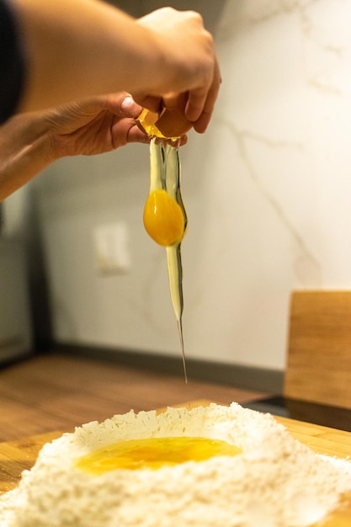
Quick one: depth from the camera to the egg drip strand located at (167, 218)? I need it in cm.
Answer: 83.3 centimetres or so.
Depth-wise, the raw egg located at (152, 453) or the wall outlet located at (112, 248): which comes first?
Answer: That's the raw egg.
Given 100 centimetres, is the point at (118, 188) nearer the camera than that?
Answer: No
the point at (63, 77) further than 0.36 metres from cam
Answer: Yes
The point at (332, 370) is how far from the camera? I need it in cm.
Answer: Depth: 105.2 centimetres.
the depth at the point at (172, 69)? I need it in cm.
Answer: Somewhere near 71.5 centimetres.
